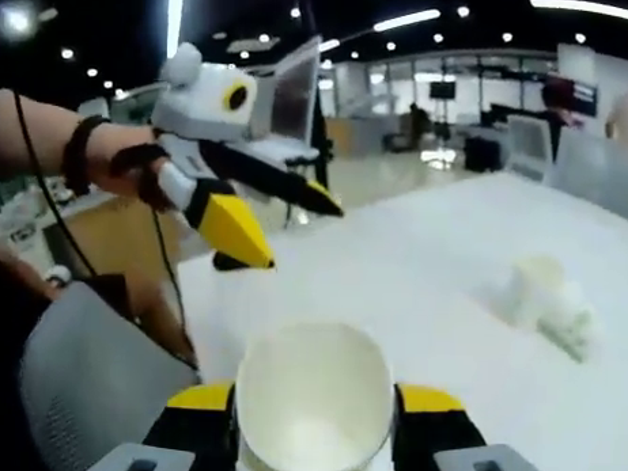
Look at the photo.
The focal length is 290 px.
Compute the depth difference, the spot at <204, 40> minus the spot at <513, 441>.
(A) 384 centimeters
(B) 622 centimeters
(A)
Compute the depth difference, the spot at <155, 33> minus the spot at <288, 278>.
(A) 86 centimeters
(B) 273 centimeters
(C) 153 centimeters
(B)
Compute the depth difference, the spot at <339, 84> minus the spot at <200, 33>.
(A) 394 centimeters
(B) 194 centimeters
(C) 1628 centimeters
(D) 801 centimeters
(B)
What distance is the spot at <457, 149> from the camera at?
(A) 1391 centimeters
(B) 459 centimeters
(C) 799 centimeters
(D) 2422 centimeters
(B)
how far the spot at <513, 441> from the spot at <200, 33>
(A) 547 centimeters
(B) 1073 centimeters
(A)
